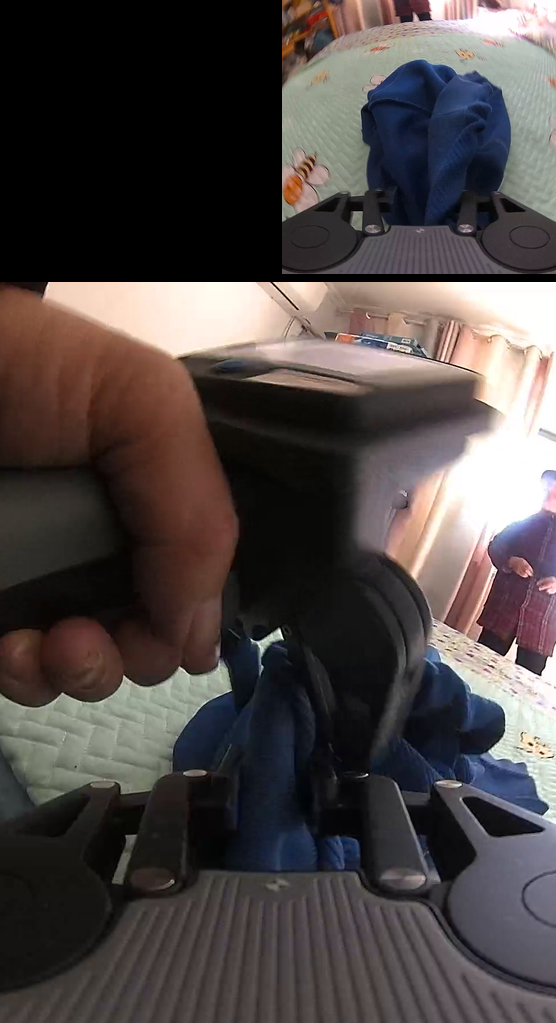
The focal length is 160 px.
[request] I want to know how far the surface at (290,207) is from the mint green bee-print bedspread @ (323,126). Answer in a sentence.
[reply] Going straight from the surface at (290,207) to the mint green bee-print bedspread @ (323,126) covers 7.6 in.
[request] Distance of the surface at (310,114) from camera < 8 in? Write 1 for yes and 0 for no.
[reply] 0
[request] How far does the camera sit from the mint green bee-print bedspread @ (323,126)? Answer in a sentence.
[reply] The distance from the camera to the mint green bee-print bedspread @ (323,126) is 12.3 in.
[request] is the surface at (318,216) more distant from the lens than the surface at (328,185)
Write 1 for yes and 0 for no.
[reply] 0
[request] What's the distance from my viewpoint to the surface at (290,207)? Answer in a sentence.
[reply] Looking through the camera, the surface at (290,207) is about 7.1 in away.
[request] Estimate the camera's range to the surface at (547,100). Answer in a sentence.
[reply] The distance between the lens and the surface at (547,100) is 12.5 in.
